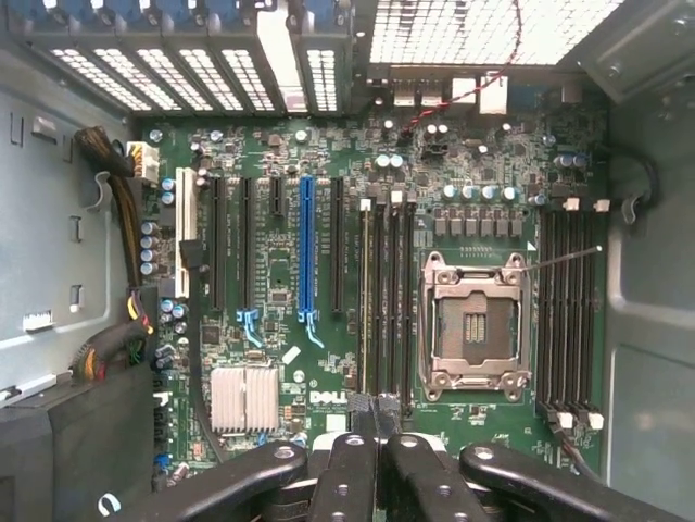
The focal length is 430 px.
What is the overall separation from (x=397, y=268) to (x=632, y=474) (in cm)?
19.8

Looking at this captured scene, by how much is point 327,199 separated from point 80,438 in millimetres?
194

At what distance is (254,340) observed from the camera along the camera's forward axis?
279 millimetres

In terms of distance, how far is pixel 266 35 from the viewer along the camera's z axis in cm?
18.8

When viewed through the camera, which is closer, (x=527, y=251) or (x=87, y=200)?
(x=87, y=200)

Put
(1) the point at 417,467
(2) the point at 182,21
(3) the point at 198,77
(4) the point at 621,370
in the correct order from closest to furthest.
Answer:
(1) the point at 417,467
(2) the point at 182,21
(3) the point at 198,77
(4) the point at 621,370

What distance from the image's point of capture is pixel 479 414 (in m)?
0.296

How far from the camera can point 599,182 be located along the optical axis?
0.963 ft

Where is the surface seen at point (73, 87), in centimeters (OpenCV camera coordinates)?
(-14.8, -9.7, 23.0)

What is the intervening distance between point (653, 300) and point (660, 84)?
0.124 metres

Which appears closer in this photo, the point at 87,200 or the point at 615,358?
the point at 87,200

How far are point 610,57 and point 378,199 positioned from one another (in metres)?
0.146

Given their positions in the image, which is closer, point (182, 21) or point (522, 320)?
point (182, 21)

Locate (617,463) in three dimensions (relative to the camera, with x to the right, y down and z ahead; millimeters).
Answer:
(182, 132, 283)

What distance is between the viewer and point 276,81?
236mm

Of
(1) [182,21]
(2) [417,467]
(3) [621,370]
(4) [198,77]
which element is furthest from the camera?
(3) [621,370]

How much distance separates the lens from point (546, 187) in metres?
0.293

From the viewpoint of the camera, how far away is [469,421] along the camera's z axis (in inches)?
11.67

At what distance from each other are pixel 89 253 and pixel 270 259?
0.109 metres

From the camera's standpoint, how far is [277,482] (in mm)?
89

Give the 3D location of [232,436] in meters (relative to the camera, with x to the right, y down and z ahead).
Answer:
(-0.078, 0.117, 0.294)

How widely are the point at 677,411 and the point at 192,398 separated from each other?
29.6 centimetres

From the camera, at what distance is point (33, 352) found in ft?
0.666
